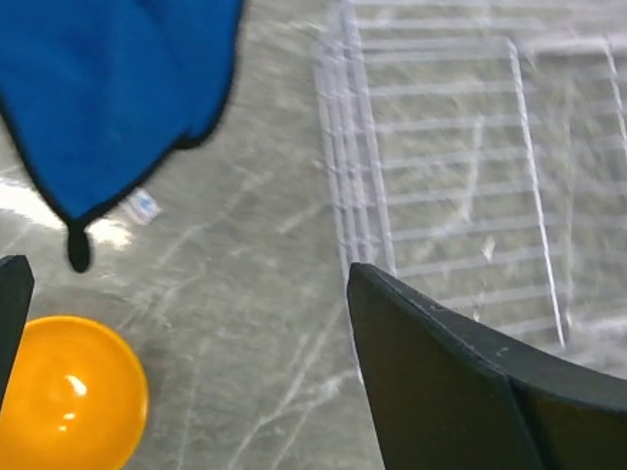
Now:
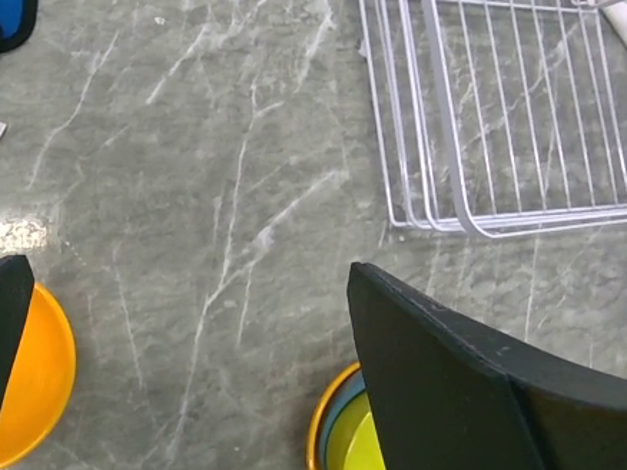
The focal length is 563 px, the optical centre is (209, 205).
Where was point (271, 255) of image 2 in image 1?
[332, 403]
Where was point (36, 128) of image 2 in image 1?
[182, 220]
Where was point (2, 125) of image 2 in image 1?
[157, 208]
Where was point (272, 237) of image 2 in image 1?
[339, 387]
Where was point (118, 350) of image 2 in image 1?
[171, 431]
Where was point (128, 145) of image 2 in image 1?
[249, 261]
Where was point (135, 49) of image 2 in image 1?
[287, 181]
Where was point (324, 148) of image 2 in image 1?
hidden
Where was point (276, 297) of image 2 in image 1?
[322, 442]
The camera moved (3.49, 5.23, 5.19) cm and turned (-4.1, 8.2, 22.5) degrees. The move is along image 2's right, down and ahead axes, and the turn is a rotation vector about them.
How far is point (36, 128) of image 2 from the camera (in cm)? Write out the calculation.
Match in image 1: (182, 220)
Lens distortion: small
With the camera's turn undone = (182, 220) rotated by (4.1, -8.2, -22.5) degrees = (102, 206)
Shift in y = 206 - 128 = 78 px
Pixels from centre = 206 - 205 = 1 px
Depth = (focal length * move down - pixels from centre * move ahead) / shift = (563 * 5.23 - 1 * 5.19) / 78 = (2944.49 - 5.19) / 78 = 2939.3 / 78 = 37.7 cm
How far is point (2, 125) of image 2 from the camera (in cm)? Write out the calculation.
Match in image 1: (157, 208)
Lens distortion: small
With the camera's turn undone = (157, 208) rotated by (4.1, -8.2, -22.5) degrees = (73, 204)
Shift in y = 204 - 125 = 79 px
Pixels from centre = 204 - 205 = -1 px
Depth = (focal length * move down - pixels from centre * move ahead) / shift = (563 * 5.23 - (-1) * 5.19) / 79 = (2944.49 - (-5.19)) / 79 = 2949.68 / 79 = 37.3 cm
